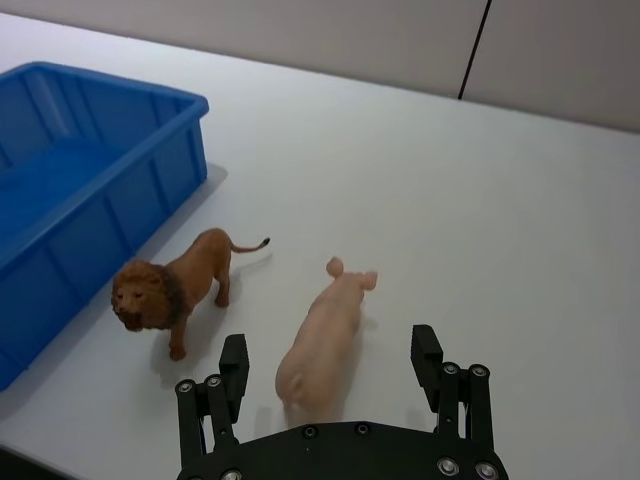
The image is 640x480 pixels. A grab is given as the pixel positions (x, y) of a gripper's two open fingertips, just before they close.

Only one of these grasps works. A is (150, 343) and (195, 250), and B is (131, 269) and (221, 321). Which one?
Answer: B

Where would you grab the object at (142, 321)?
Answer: [[156, 248], [204, 342]]

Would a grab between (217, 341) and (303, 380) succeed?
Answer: No

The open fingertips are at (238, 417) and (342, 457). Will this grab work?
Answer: No

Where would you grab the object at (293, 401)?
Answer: [[292, 322], [371, 351]]

